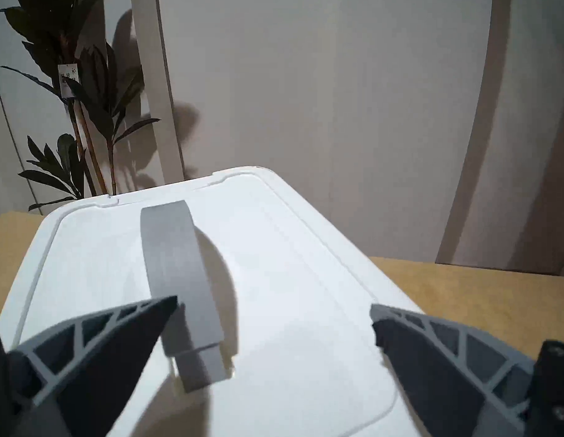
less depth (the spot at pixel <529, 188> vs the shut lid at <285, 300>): the shut lid at <285, 300>
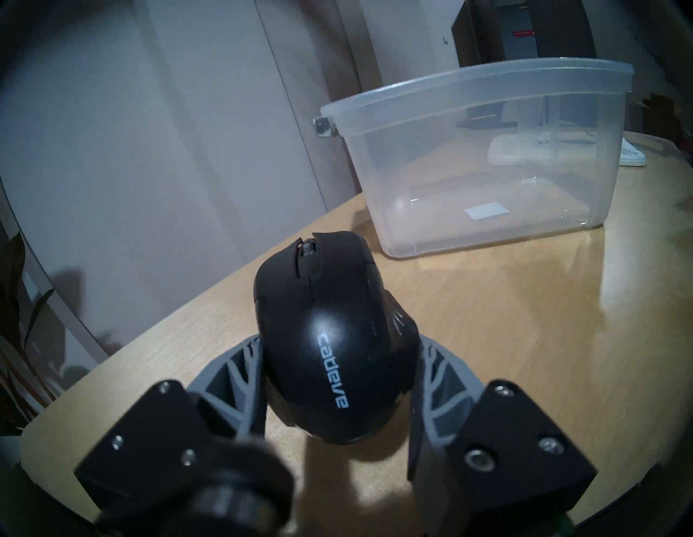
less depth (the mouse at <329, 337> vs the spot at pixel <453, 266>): the mouse at <329, 337>
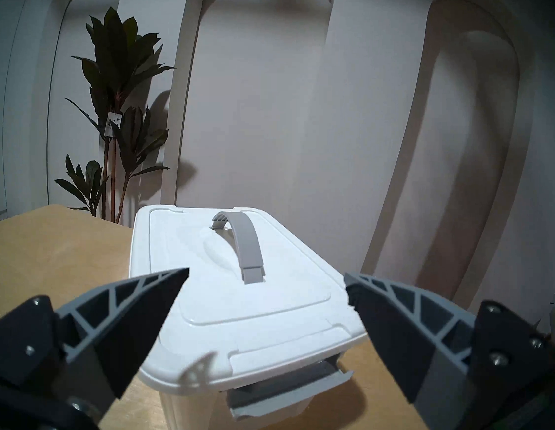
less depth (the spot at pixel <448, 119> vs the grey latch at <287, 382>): the grey latch at <287, 382>
